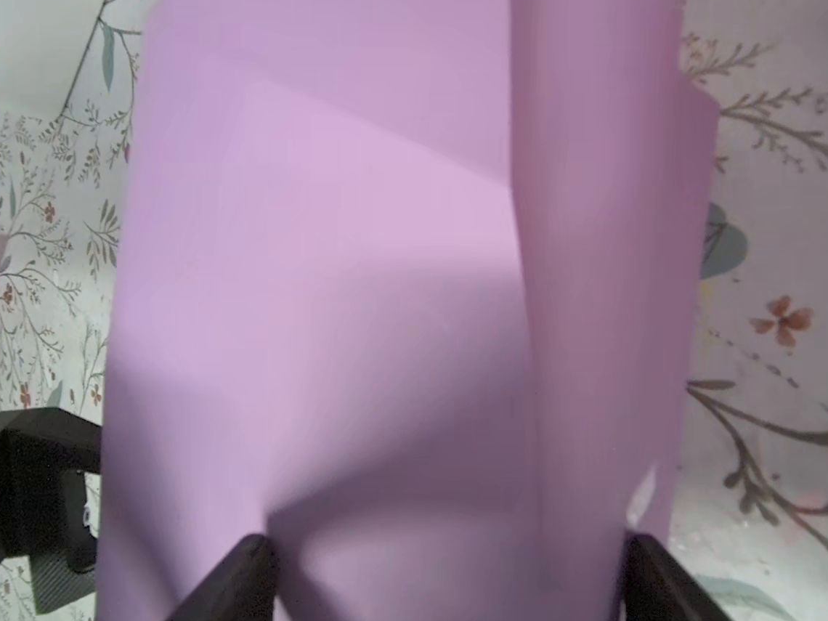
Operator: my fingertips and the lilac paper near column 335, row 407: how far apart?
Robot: The fingertips are 41mm from the lilac paper near column 335, row 407.
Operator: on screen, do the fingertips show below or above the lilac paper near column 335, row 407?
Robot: The fingertips appear below the lilac paper near column 335, row 407 in the picture.
